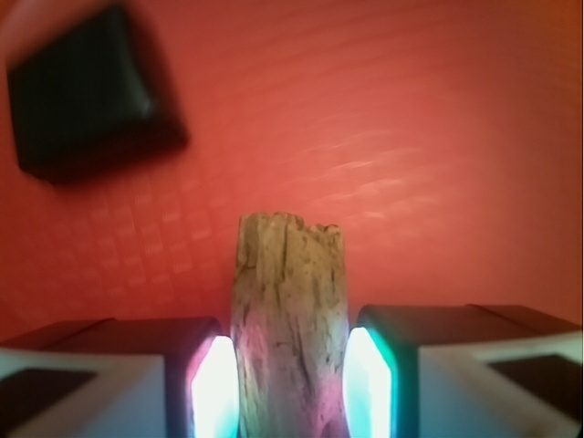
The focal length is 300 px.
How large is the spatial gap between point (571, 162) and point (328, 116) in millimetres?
80

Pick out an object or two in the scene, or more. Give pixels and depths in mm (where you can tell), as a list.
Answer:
- black cube (92,91): 79 mm
- wood chip (290,311)

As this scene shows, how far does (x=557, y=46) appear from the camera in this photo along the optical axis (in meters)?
0.091

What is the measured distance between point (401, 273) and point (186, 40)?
101 mm

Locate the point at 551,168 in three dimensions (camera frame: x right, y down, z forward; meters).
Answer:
(0.086, -0.017, 0.087)

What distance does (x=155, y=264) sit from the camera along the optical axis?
91mm

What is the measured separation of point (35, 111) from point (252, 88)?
0.212ft

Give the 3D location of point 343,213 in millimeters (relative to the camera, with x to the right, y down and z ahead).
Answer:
(19, -3, 89)

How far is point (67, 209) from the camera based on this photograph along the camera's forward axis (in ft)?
0.310

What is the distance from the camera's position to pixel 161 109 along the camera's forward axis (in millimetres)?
81

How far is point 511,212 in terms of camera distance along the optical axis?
86 millimetres

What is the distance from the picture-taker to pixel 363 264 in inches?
3.43

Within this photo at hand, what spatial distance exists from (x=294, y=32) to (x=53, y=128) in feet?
0.258

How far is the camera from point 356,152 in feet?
0.297

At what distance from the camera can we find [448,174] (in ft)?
0.290
